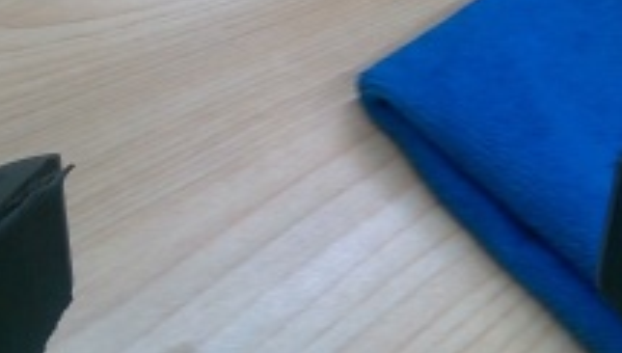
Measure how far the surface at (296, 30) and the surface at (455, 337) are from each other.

~4.5 in

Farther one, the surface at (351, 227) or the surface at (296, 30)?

The surface at (296, 30)

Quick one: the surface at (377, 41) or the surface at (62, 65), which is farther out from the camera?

The surface at (377, 41)

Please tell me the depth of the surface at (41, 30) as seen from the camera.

~7.8 in

